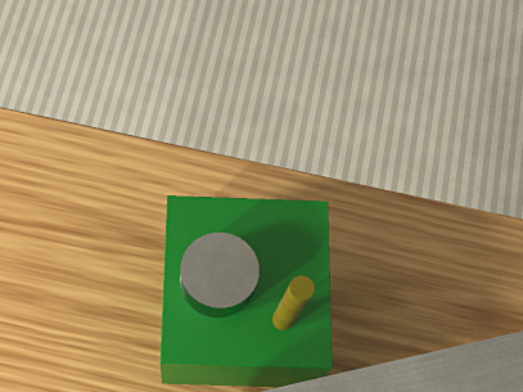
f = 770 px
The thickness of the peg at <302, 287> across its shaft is 1.1 cm.
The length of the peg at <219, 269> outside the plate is 2.1 cm.
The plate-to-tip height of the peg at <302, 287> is 6.0 cm.
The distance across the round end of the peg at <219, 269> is 3.8 cm.
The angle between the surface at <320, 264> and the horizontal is 0 deg.
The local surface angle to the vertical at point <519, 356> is 90 deg.
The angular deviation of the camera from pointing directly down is 23 deg.
